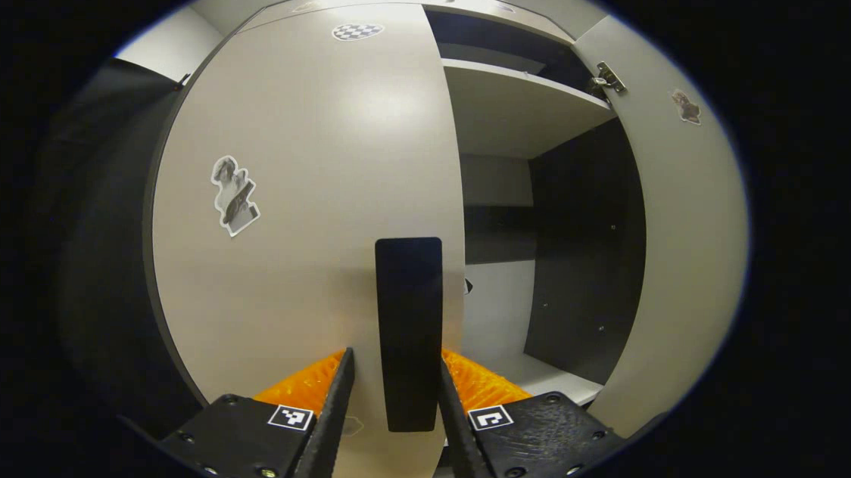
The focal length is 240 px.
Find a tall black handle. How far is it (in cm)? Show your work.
Position in the image: (408, 333)
Endpoints: (379, 335), (442, 334)
Size in pixels = sqrt((442 - 379)^2 + (335 - 334)^2) = 63 px
True size ≈ 3.0 cm
Distance from the camera = focal length * true size / size in pixels = 240 * 3.0 / 63 = 11.4 cm
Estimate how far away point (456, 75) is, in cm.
17.3
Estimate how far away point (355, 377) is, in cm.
14.6
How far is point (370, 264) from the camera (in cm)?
14.2
